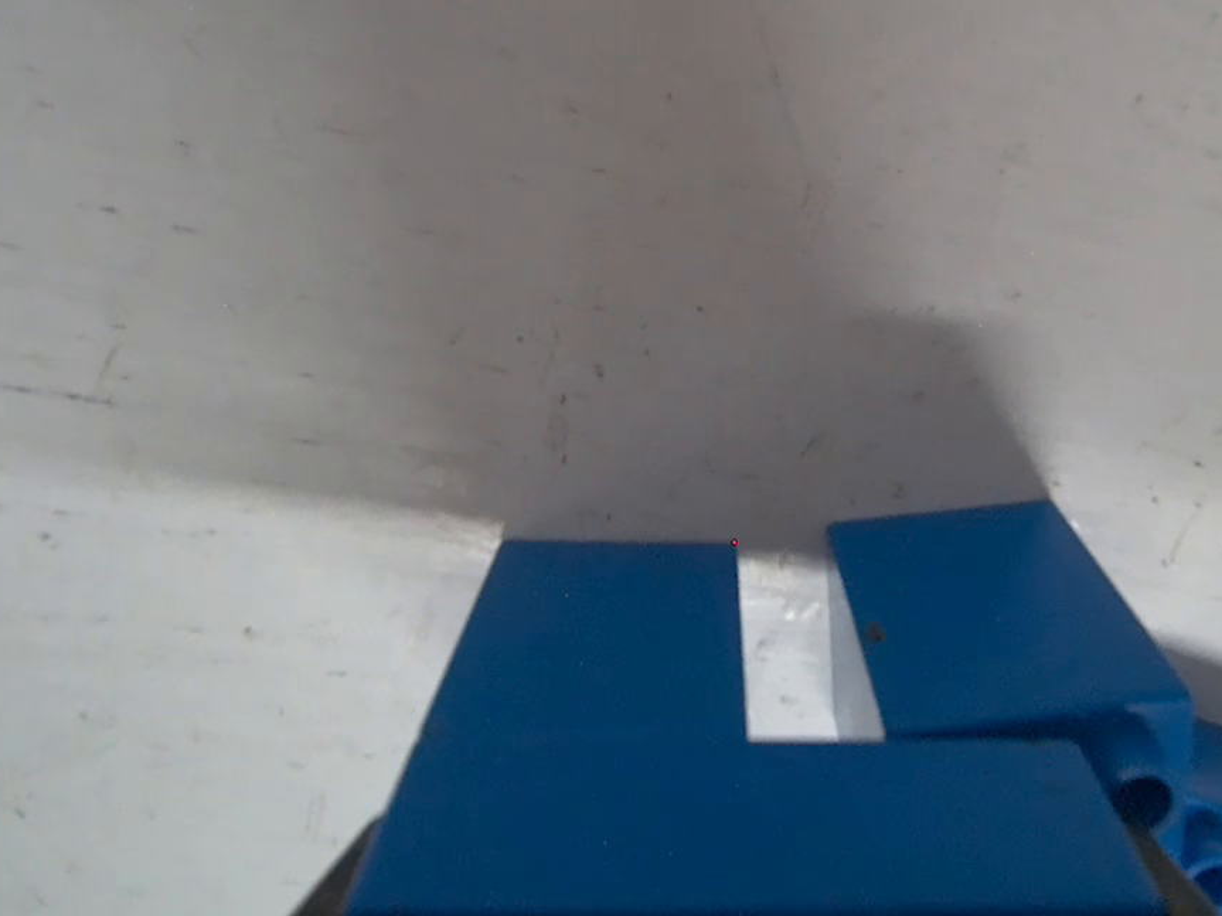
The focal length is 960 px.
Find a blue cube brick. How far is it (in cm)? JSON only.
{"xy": [1000, 642], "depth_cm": 10.5}
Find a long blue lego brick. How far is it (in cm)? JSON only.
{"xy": [603, 630], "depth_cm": 10.8}
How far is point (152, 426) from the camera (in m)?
0.117
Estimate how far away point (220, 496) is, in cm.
12.0
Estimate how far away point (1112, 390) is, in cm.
12.4
